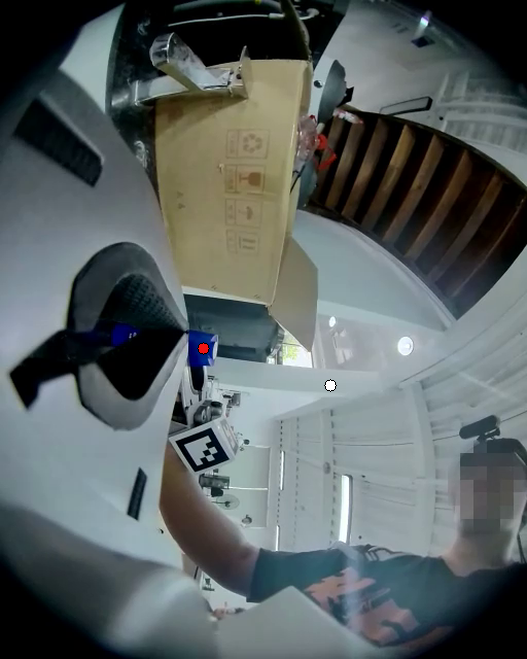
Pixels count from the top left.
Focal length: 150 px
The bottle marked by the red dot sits twenty-two centimetres from the camera.
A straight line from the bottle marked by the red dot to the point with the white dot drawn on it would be one hundred fifty-one centimetres long.
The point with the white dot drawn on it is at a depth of one hundred forty-two centimetres.
